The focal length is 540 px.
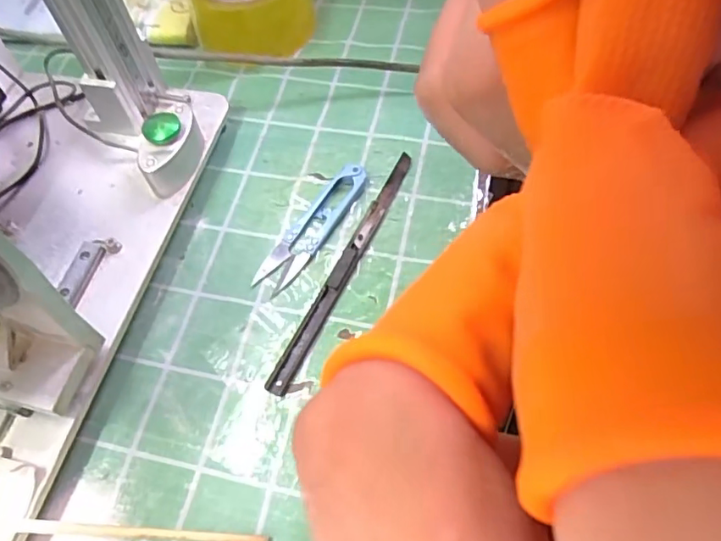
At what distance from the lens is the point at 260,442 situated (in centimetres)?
27.8

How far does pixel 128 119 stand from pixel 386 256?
0.637ft

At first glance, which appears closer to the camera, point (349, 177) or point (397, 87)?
point (349, 177)

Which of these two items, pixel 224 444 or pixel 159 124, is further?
pixel 159 124

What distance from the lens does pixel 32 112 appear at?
14.96 inches

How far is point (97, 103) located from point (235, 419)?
22.3cm

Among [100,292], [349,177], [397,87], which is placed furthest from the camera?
[397,87]

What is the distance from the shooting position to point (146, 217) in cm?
33.0

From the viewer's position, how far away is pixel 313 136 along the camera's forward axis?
38.6 cm

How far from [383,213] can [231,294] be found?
10.7cm

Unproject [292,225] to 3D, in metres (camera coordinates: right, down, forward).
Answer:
(-0.044, -0.029, 0.346)

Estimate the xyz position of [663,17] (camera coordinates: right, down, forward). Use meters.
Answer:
(0.042, -0.035, 0.078)

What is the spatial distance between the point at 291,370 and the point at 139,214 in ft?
0.451

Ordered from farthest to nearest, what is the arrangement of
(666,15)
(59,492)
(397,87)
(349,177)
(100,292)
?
(397,87), (349,177), (100,292), (59,492), (666,15)

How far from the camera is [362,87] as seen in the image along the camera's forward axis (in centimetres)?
41.0

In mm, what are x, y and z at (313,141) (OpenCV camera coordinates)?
(-33, -91, 385)

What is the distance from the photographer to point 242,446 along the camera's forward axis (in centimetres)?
27.8

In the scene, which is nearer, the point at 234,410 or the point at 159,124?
the point at 234,410

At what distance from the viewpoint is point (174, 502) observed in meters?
0.265

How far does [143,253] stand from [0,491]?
14.0cm

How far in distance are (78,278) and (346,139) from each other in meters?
0.196

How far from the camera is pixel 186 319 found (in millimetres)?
318

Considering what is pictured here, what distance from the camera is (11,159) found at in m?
0.364
